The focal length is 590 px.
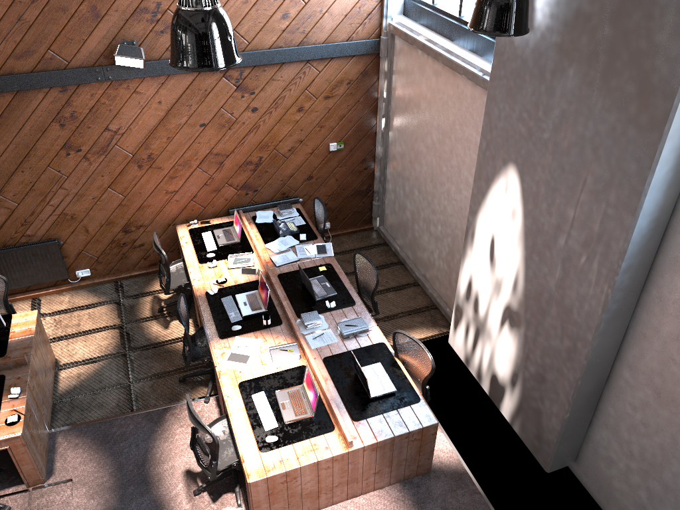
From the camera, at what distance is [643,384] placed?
460 centimetres

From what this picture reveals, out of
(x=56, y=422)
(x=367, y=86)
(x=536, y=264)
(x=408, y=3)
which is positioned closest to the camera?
(x=536, y=264)

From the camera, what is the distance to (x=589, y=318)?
4553 mm

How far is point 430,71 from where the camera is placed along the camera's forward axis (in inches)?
266

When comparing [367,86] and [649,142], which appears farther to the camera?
[367,86]

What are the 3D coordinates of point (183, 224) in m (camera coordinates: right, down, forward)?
(-2.10, -0.41, 7.91)

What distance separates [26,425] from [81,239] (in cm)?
296

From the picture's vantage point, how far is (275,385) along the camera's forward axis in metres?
5.59

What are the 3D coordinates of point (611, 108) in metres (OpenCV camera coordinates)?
(1.81, -0.98, 3.93)

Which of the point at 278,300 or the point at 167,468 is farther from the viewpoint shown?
the point at 278,300

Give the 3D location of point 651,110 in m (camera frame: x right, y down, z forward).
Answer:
(1.92, -0.89, 3.63)

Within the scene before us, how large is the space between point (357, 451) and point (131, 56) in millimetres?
4736

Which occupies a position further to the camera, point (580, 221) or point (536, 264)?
point (536, 264)

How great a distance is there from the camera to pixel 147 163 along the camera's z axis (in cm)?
739

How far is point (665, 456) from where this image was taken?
4544 millimetres

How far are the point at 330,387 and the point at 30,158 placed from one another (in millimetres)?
4428

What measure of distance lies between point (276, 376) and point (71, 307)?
11.5 ft

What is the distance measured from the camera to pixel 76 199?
7.31m

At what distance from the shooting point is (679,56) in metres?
3.38

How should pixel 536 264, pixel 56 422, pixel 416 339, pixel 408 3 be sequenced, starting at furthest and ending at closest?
pixel 408 3 > pixel 56 422 > pixel 416 339 > pixel 536 264

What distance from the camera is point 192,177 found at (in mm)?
7705

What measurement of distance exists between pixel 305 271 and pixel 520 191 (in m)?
2.90

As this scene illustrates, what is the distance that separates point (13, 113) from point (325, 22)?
12.2 ft
